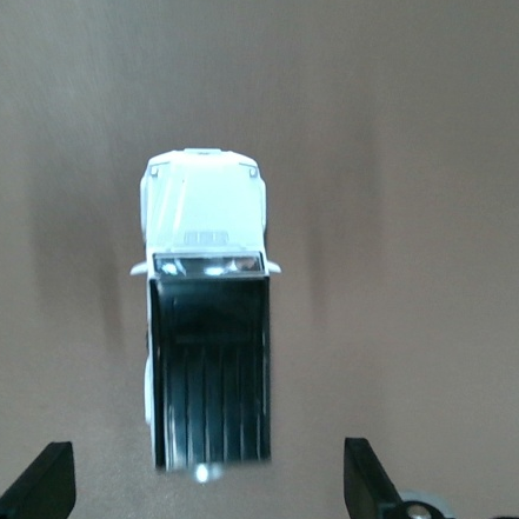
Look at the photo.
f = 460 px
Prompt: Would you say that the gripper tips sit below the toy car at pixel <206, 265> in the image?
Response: yes

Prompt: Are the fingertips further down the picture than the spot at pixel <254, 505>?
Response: no

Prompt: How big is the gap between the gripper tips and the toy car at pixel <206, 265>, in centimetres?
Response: approx. 6.7 centimetres

